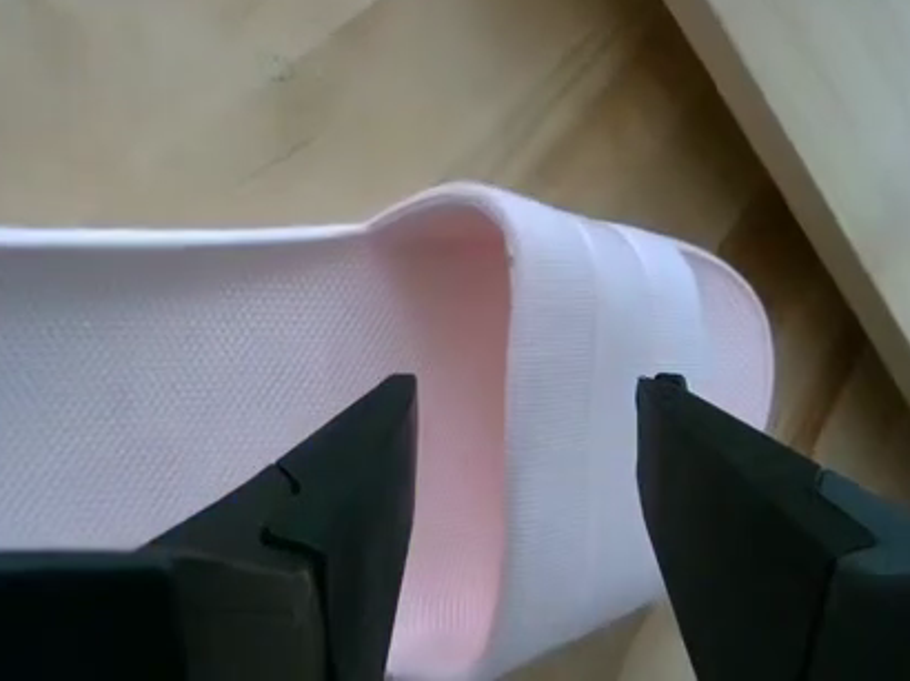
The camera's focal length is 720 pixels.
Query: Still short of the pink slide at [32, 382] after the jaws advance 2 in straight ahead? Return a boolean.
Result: False
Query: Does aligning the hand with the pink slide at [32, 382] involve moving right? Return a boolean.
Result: False
